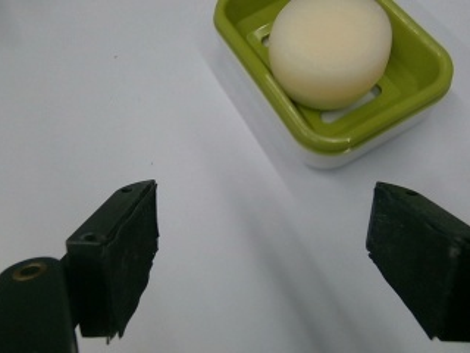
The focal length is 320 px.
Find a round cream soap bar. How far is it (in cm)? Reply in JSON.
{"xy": [329, 37], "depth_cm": 16.5}
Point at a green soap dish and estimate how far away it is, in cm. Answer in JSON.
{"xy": [334, 140], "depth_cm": 16.0}
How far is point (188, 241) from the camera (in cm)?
18.7
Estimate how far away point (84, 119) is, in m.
0.228
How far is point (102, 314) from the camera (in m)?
0.065
